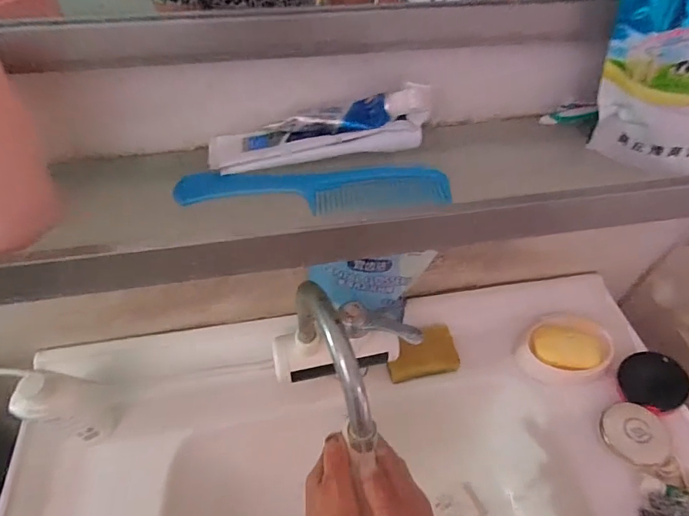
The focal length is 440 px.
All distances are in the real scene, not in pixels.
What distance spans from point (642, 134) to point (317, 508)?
15.97 inches

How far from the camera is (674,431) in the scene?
20.44 inches

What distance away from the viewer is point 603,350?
0.580m

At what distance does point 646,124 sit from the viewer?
1.105 feet

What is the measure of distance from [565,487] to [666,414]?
14.9cm

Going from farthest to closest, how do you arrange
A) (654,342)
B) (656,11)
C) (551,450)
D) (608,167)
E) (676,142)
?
(654,342), (551,450), (608,167), (676,142), (656,11)

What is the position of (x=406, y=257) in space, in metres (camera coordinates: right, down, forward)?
(0.071, 0.000, 0.504)

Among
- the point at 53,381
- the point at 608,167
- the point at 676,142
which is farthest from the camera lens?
the point at 53,381

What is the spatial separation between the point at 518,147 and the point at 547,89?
56 millimetres

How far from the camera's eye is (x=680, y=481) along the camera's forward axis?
50.0 centimetres

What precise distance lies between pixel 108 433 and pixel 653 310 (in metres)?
0.784

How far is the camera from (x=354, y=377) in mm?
335

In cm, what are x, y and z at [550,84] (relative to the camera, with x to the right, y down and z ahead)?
(18.8, -15.9, 40.2)

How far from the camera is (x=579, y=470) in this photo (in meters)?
0.522

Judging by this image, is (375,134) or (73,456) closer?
(375,134)

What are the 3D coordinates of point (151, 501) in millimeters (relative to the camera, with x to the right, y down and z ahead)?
(-216, 273, 494)

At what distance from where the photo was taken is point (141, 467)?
0.513m

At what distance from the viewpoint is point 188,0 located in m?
0.716

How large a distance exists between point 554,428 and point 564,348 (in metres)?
0.104

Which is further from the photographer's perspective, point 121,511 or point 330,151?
point 121,511

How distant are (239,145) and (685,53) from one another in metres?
0.327

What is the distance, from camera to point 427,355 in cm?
58.3

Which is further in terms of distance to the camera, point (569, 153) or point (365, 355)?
point (365, 355)
